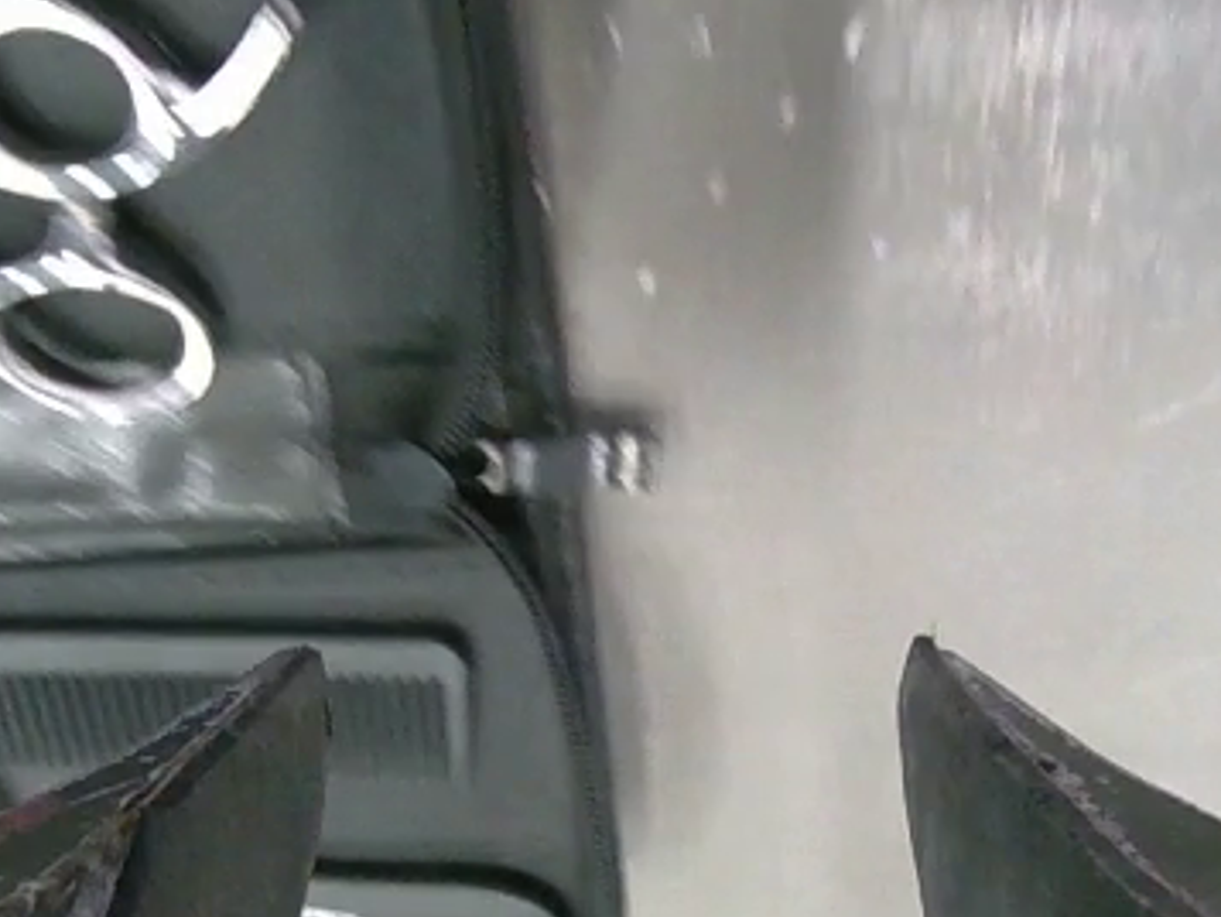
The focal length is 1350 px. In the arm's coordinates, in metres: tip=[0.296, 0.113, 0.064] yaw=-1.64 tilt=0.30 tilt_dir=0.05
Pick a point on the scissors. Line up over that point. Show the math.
Scissors: at (182, 118)
Where the gripper would land: (633, 431)
Gap right in the picture ≈ -0.053 m
Gap up in the picture ≈ 0.047 m
Picture right, in the arm's axes = (cos(yaw), sin(yaw)) = (cos(-1.64), sin(-1.64)) = (-0.069, -0.998)
Picture up, in the arm's axes = (-sin(yaw), cos(yaw)) = (0.998, -0.069)
Move = gap right × picture right + gap up × picture up = -0.053 × (-0.069, -0.998) + 0.047 × (0.998, -0.069) = (0.051, 0.050) m
Target = tip + move = (0.296, 0.113) + (0.051, 0.050) = (0.347, 0.163) m
Length of the move = √(0.051² + 0.050²) = 0.071 m
Lined up to begin with (within 0.02 m)? 0.071 ≥ 0.02, so no
